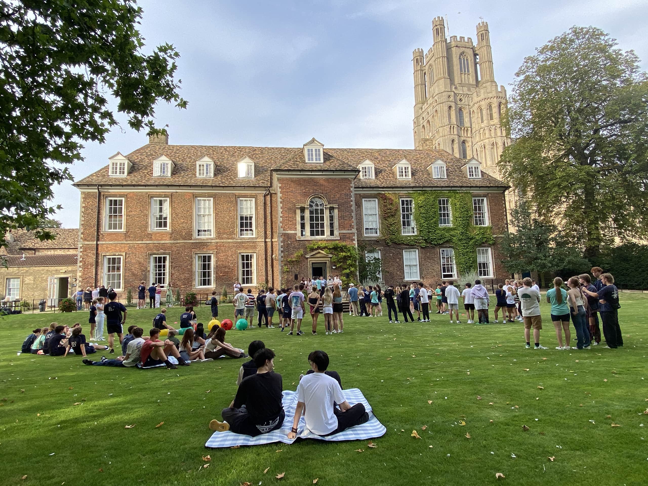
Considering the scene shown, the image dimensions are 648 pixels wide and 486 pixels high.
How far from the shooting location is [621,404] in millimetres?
5387

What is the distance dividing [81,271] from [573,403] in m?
30.1

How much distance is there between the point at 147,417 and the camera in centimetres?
569

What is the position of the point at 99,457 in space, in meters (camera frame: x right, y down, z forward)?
(-2.50, 2.39, 4.45)

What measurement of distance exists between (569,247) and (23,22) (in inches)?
1312

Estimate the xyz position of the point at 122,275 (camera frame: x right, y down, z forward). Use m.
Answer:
(-14.35, 2.31, 28.38)

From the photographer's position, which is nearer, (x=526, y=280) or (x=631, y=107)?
(x=526, y=280)

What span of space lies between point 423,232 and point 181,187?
61.9 ft

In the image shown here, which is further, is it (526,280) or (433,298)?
(433,298)

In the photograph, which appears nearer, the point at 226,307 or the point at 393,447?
the point at 393,447

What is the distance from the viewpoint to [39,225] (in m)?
6.00

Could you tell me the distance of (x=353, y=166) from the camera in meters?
31.5

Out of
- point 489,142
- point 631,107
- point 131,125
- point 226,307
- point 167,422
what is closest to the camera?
point 167,422

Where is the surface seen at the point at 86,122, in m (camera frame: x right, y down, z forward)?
(-4.33, -2.20, 7.29)

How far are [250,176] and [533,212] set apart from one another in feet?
75.0

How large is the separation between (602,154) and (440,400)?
30.8 metres

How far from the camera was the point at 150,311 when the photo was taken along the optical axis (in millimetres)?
22141

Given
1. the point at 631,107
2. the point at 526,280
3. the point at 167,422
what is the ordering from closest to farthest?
the point at 167,422 < the point at 526,280 < the point at 631,107

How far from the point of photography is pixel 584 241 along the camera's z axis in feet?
98.2

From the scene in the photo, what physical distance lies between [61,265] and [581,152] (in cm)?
4409

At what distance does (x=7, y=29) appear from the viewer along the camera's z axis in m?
6.05

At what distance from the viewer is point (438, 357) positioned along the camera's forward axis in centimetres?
912

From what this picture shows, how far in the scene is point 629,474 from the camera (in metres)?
3.67
